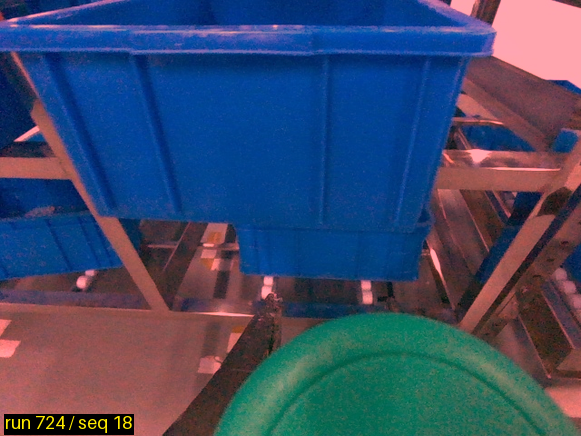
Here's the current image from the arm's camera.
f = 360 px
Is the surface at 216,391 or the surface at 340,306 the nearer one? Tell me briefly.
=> Should be the surface at 216,391.
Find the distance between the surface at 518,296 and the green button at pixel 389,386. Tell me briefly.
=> Around 80.8 centimeters.
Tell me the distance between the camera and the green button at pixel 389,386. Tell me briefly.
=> Around 7.7 centimeters.
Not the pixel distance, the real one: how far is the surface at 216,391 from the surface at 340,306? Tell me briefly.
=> Straight line: 74.5 centimeters.
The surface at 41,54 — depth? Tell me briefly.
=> 25.2 centimeters, roughly.
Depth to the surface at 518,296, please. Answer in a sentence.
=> The surface at 518,296 sits about 74.6 centimeters away.
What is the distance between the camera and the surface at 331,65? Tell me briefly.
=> About 24.2 centimeters from the camera.
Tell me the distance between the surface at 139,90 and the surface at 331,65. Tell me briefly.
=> Around 14.0 centimeters.
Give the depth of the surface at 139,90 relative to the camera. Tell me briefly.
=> Approximately 26.4 centimeters.
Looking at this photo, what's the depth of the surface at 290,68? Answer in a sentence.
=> I'd say 24.6 centimeters.
